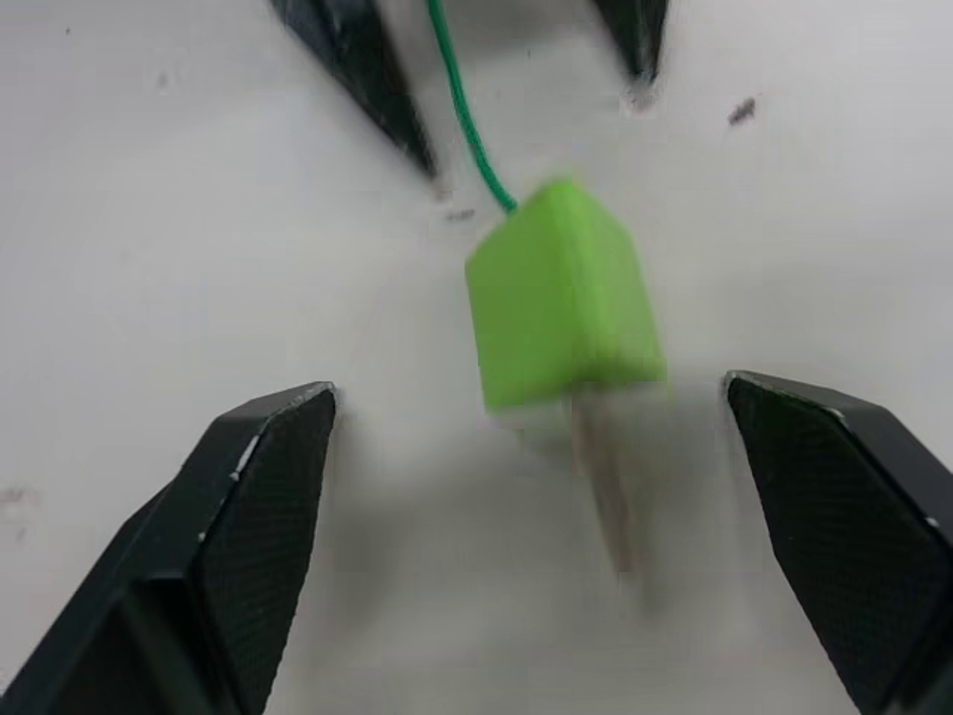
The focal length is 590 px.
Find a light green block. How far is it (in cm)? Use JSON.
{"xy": [560, 309], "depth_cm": 8.4}
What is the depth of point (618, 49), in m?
0.12
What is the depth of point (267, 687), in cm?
7.0
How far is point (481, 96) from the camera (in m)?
0.12
